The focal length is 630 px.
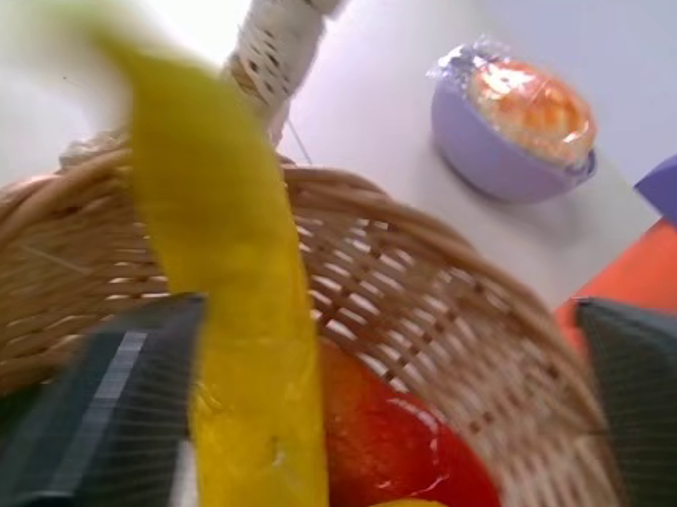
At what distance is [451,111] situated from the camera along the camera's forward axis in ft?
1.333

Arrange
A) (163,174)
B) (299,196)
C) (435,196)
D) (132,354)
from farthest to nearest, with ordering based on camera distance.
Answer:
1. (435,196)
2. (299,196)
3. (163,174)
4. (132,354)

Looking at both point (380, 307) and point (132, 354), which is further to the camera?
point (380, 307)

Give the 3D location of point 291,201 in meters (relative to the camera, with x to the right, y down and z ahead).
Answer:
(-0.014, -0.015, 0.184)

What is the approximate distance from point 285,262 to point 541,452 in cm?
11.7

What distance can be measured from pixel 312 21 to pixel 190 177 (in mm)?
45

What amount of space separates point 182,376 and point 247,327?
0.052 metres

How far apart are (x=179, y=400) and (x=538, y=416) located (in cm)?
14.9

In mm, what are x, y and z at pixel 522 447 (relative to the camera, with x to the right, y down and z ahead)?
(61, 65, 206)

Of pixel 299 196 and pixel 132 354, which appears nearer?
pixel 132 354

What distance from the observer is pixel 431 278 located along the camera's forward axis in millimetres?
205

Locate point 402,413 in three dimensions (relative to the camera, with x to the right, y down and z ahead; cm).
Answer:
(2.1, 5.3, 20.7)

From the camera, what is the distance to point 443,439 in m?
0.207

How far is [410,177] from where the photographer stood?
1.385ft

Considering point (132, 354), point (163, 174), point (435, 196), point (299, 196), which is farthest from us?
point (435, 196)

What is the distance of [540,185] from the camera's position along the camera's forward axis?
16.83 inches

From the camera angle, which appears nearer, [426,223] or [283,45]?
[283,45]

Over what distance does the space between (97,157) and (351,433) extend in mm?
111

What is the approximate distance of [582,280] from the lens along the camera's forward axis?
448mm

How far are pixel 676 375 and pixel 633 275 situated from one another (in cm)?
31.5

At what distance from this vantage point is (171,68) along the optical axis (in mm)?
121

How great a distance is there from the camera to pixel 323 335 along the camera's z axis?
0.224 meters

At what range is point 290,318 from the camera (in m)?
0.143
